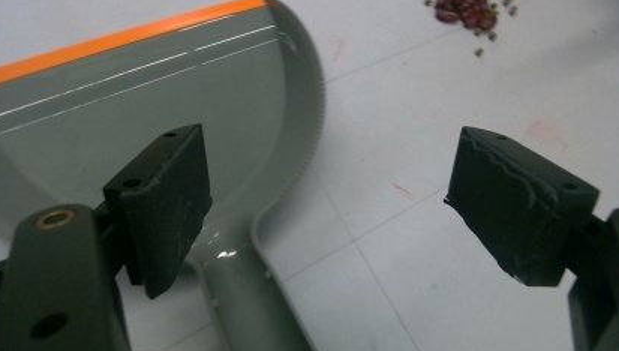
<question>Need depth of point (526, 314) from the camera.</question>
<answer>around 16.8 centimetres</answer>
<question>How far is point (544, 36) to point (270, 309)?</question>
<answer>around 27.2 centimetres</answer>
<question>dist point (565, 197) to point (526, 314)?</question>
<answer>around 13.5 centimetres</answer>
<question>Estimate the camera's range to point (565, 197).</question>
<answer>around 6.8 centimetres</answer>
<question>Identify whichever of point (544, 36) and point (270, 309) lies farther from the camera.</question>
<answer>point (544, 36)</answer>
